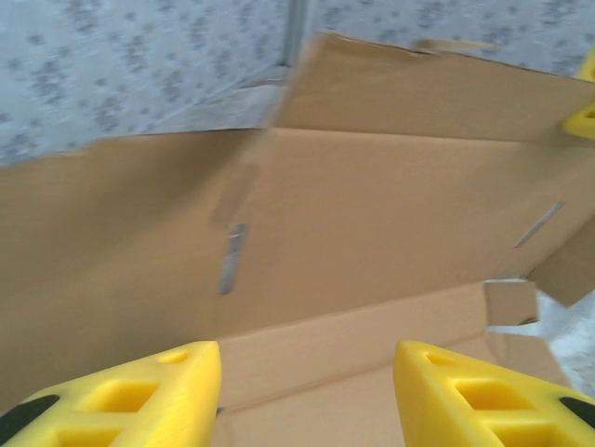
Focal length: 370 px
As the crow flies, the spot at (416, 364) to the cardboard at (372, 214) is 13.8 cm.
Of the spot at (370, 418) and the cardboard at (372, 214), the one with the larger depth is the spot at (370, 418).
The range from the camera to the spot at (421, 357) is 7.8 cm.
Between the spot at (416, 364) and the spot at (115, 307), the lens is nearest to the spot at (416, 364).
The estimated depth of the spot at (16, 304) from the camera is 14.7 cm.
